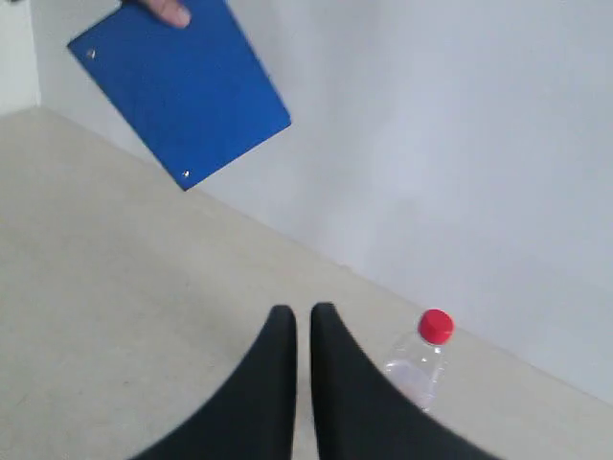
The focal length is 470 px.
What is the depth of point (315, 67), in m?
0.689
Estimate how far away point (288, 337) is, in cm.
9.7
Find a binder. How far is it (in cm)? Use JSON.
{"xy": [182, 90], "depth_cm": 48.6}
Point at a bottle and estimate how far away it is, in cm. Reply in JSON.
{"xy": [421, 369], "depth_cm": 48.4}
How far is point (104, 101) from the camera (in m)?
0.959
